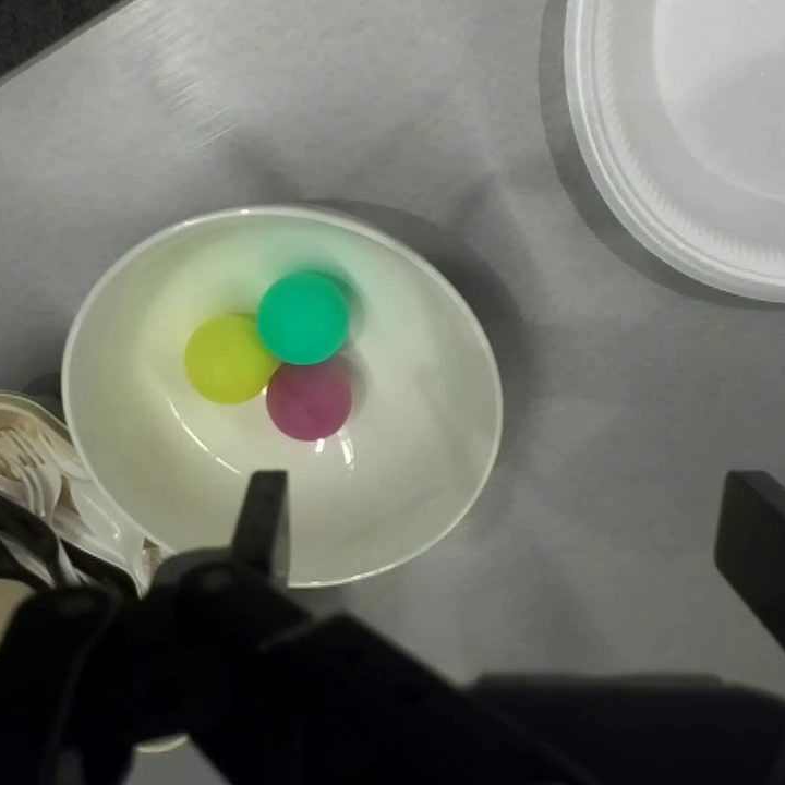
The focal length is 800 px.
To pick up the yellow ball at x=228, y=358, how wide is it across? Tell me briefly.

Roughly 36 millimeters.

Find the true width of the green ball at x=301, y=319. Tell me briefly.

roughly 39 millimeters

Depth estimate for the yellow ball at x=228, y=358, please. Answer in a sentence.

I'd say 353 millimeters.

